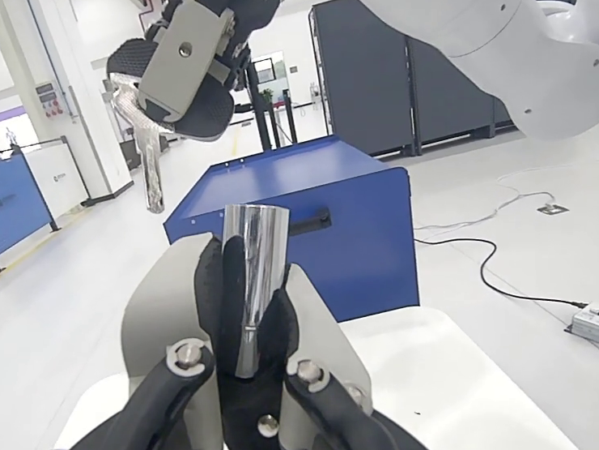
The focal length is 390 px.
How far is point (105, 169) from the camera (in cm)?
594.9
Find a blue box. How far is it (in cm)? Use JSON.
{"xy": [350, 207], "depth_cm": 62.5}
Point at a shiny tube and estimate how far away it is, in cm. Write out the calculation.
Location: (252, 231)
Edge pixels: (245, 377), (257, 205)
Size in pixels = √((257 − 245)² + (377 − 205)²) = 172 px
Real size ≈ 5.0 cm
Depth = focal length × real size / size in pixels = 390 × 5.0 / 172 = 11.3 cm
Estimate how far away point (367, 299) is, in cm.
69.4
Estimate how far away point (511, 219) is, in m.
2.199
